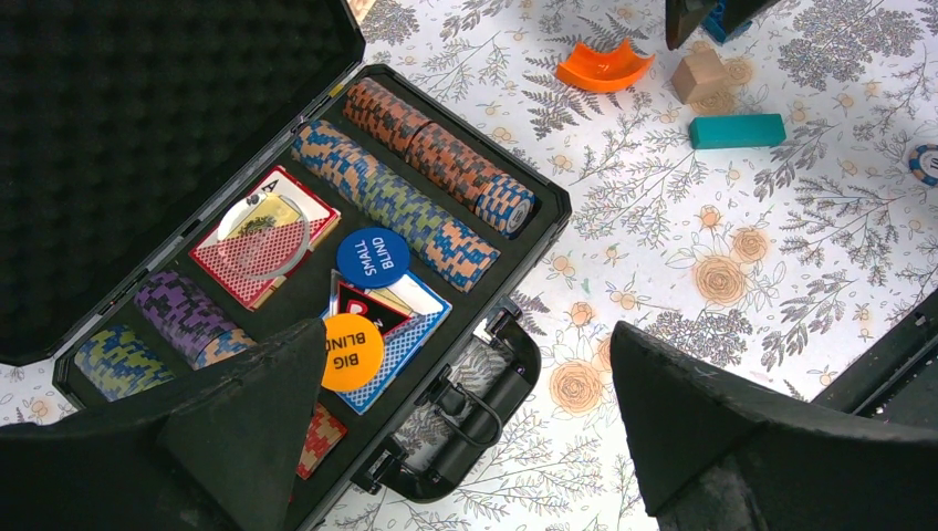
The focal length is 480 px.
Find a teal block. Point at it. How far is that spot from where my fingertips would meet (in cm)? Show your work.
Where the fingertips would meet: pixel (464, 330), depth: about 14.9 cm
Teal block: pixel (747, 129), depth: about 40.8 cm
Forward = object depth - fingertip depth = 40.8 - 14.9 = 25.9 cm
Right of the fingertips: about 24.1 cm
Down from the fingertips: about -14.0 cm
Distance = sqrt(forward^2 + right^2 + down^2) = sqrt(25.9^2 + 24.1^2 + (-14.0)^2) = 38.0 cm
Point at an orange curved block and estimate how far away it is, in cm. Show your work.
Position in the image: (597, 72)
Opposite edges: (556, 69), (650, 64)
Apparent size = sqrt((650 - 556)^2 + (69 - 64)^2) = 94 px
Actual size: about 8.4 cm
Distance = focal length * actual size / apparent size = 480 * 8.4 / 94 = 42.9 cm
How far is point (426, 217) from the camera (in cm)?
32.9
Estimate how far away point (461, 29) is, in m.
0.462
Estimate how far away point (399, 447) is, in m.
0.307
